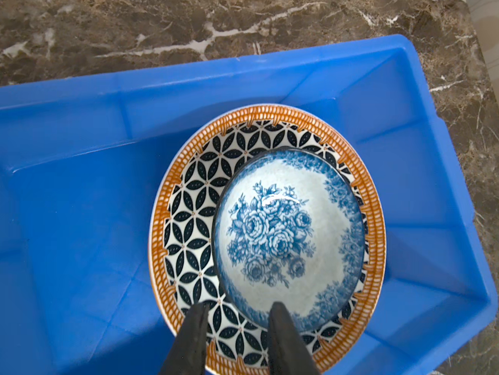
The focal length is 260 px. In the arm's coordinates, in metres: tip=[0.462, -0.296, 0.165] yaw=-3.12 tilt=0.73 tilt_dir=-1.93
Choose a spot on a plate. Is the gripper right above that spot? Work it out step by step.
Plate: at (256, 137)
Where the gripper would land: (188, 275)
Error right in the image ≈ 0.056 m
Error up in the image ≈ 0.106 m
Image right, in the arm's axes = (cos(yaw), sin(yaw)) = (cos(-3.12), sin(-3.12)) = (-1.000, -0.022)
Image up, in the arm's axes = (-sin(yaw), cos(yaw)) = (0.022, -1.000)
Move = error right × image right + error up × image up = 0.056 × (-1.000, -0.022) + 0.106 × (0.022, -1.000) = (-0.054, -0.107) m
Target = tip + move = (0.462, -0.296) + (-0.054, -0.107) = (0.408, -0.403) m
Length of the move = √((-0.054)² + (-0.107)²) = 0.120 m
Lined up (within 0.02 m)? 0.120 ≥ 0.02, so no
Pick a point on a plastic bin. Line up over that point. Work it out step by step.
Plastic bin: at (17, 180)
Where the gripper would land: (188, 275)
Error right in the image ≈ -0.129 m
Error up in the image ≈ 0.068 m
Image right, in the arm's axes = (cos(yaw), sin(yaw)) = (cos(-3.12), sin(-3.12)) = (-1.000, -0.022)
Image up, in the arm's axes = (-sin(yaw), cos(yaw)) = (0.022, -1.000)
Move = error right × image right + error up × image up = -0.129 × (-1.000, -0.022) + 0.068 × (0.022, -1.000) = (0.130, -0.065) m
Target = tip + move = (0.462, -0.296) + (0.130, -0.065) = (0.592, -0.361) m
Length of the move = √(0.130² + (-0.065)²) = 0.145 m
Lined up already (within 0.02 m)? 0.145 ≥ 0.02, so no
